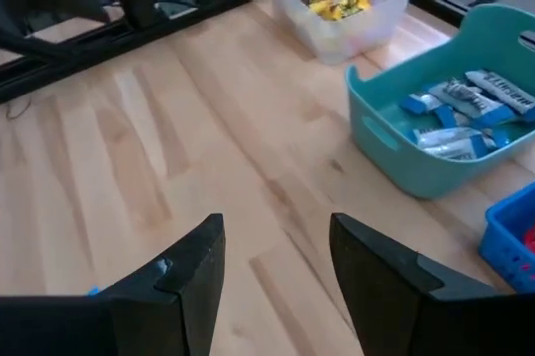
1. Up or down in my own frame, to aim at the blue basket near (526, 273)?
down
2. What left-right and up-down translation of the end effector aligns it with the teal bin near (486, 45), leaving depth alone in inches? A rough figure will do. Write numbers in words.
right nine inches and up three inches
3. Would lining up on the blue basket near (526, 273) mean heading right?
yes
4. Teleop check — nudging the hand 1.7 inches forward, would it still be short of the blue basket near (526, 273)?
yes
